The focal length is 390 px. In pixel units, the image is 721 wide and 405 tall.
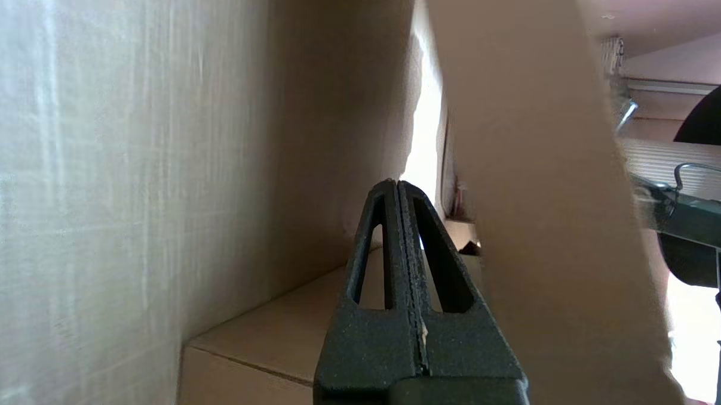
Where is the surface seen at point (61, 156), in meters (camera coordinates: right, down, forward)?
(-0.081, -0.013, 0.105)

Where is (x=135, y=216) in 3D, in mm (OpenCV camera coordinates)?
(-75, 5, 130)

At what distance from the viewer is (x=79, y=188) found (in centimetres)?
11.1

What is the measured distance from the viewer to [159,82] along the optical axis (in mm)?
131

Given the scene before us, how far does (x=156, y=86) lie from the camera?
0.427 feet

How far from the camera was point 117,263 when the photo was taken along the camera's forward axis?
0.126 metres

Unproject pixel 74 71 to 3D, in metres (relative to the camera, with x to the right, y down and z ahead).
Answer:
(-0.078, -0.036, 0.106)

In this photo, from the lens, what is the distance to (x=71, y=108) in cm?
10.6

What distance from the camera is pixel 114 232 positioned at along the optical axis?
0.123 metres

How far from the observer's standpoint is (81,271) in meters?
0.115

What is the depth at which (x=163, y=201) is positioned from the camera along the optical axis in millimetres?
139

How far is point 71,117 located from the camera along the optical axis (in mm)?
106
